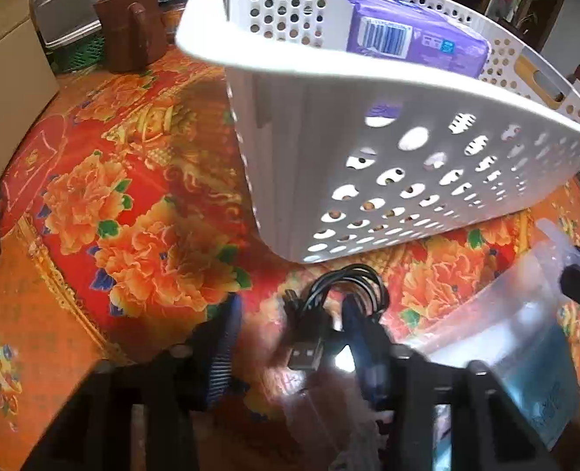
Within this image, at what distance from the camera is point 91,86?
25.8 centimetres

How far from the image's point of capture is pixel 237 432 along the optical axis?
0.118 metres

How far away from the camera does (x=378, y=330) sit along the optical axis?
9.4cm

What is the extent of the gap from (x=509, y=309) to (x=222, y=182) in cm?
23.1

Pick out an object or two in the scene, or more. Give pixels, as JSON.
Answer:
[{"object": "black USB cable", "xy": [332, 299]}]

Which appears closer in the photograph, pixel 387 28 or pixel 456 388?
pixel 456 388

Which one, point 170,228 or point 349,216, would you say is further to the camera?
point 170,228

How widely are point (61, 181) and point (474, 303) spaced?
1.160ft

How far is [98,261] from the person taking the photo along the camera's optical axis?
0.154 meters

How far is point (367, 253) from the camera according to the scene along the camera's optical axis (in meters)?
0.173

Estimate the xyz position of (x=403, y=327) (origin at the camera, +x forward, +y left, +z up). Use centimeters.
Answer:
(15.2, -7.1, -5.8)

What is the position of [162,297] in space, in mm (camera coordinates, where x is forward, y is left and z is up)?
(149, 78, -38)

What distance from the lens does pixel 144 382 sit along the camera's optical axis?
0.209ft

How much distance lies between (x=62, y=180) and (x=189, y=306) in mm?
185

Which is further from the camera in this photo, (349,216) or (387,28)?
(387,28)

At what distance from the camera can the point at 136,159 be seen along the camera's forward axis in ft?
0.644

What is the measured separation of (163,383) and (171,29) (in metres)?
0.438

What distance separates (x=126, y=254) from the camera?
15.9 centimetres
